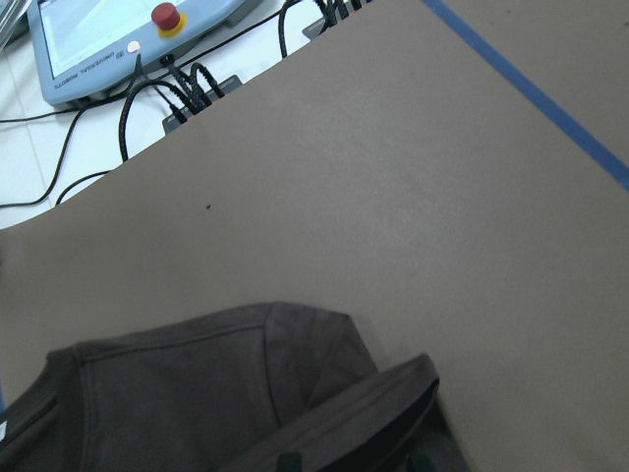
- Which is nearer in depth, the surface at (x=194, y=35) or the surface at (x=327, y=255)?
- the surface at (x=327, y=255)
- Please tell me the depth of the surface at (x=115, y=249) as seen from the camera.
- 32.2 centimeters
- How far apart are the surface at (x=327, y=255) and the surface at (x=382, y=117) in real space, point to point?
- 10.4 centimeters
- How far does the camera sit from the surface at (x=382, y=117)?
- 31.0 centimeters
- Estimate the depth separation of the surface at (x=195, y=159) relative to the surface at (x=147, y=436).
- 7.3 centimeters
